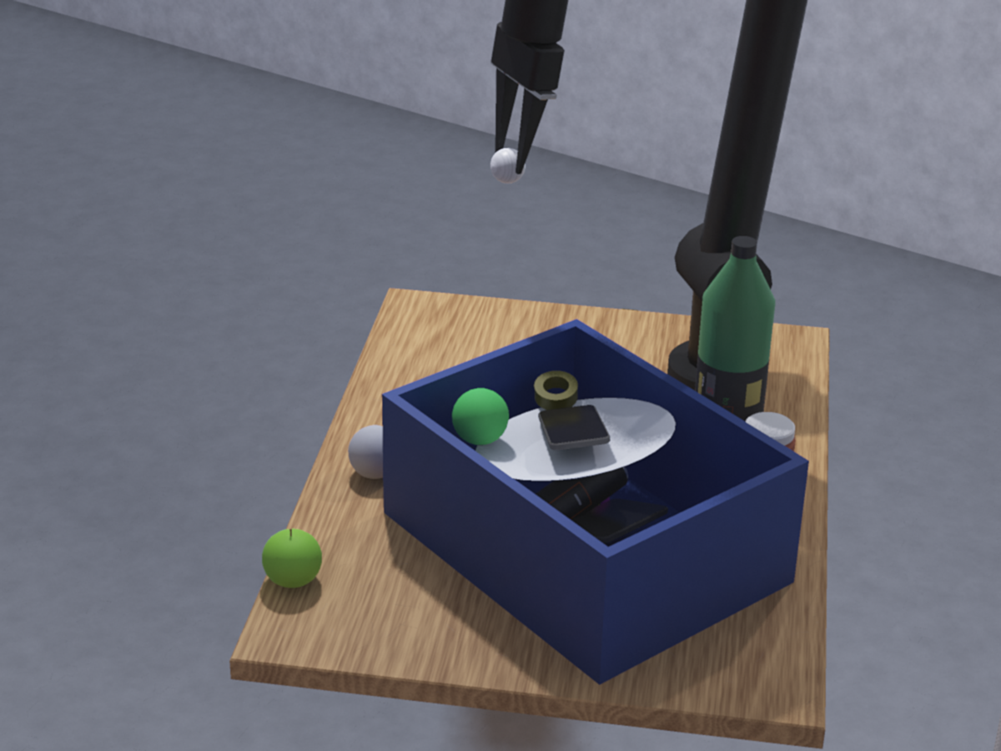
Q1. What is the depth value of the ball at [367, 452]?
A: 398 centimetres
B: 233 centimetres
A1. B: 233 centimetres

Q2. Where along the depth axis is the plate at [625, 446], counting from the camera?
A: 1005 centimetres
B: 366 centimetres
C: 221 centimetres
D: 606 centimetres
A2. C: 221 centimetres

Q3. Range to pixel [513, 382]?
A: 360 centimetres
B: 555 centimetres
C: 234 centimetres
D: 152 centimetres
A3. C: 234 centimetres

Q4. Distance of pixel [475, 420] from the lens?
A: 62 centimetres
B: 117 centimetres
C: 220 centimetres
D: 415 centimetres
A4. C: 220 centimetres

